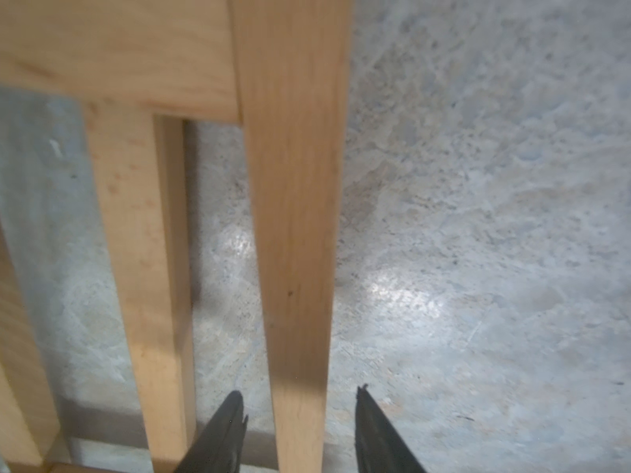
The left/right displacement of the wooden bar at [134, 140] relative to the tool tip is 39mm to the left.
